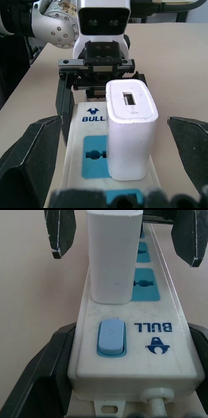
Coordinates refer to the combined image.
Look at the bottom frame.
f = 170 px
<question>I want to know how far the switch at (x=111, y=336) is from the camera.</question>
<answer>approximately 3.1 inches</answer>
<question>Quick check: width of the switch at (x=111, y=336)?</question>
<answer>approximately 0.5 inches</answer>
